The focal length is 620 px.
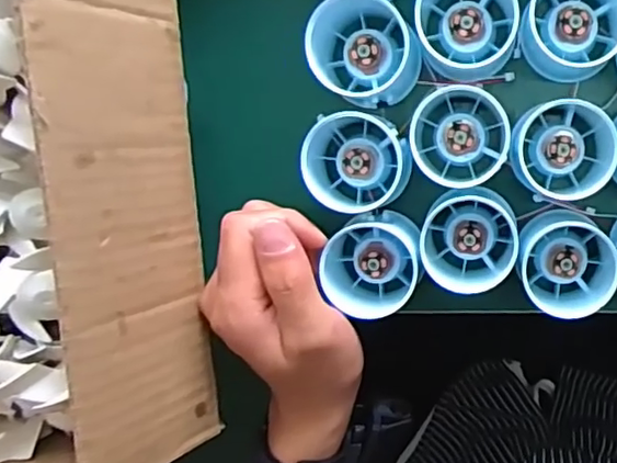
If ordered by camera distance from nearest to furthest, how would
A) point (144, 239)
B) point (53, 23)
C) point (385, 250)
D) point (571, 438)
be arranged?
1. point (53, 23)
2. point (144, 239)
3. point (385, 250)
4. point (571, 438)

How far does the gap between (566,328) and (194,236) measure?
0.38m

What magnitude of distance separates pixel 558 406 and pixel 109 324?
0.40 metres

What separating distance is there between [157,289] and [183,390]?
56 mm

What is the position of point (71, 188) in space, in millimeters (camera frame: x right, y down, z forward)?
(-93, -18, 293)

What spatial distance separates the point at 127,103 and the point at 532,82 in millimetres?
210

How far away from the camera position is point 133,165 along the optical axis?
1.043ft

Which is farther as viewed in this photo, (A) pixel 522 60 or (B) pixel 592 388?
(B) pixel 592 388

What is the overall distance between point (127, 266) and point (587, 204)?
24.6 centimetres

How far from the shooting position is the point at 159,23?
32.8cm

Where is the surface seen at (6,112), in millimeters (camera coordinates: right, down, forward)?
(-124, -51, 313)

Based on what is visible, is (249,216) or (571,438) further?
(571,438)

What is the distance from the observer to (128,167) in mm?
316

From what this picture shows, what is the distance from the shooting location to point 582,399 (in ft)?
1.76

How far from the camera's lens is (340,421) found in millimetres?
363

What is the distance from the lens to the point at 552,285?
0.35m

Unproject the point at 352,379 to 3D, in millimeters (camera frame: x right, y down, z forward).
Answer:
(26, 80, 343)

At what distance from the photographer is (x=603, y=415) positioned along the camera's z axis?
519mm

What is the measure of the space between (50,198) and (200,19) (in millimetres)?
148

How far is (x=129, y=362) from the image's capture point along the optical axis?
31.8 cm

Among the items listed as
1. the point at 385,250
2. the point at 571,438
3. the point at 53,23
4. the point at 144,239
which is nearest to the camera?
the point at 53,23

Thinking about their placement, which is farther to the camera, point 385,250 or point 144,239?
point 385,250

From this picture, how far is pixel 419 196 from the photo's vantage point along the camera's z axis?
0.37 meters
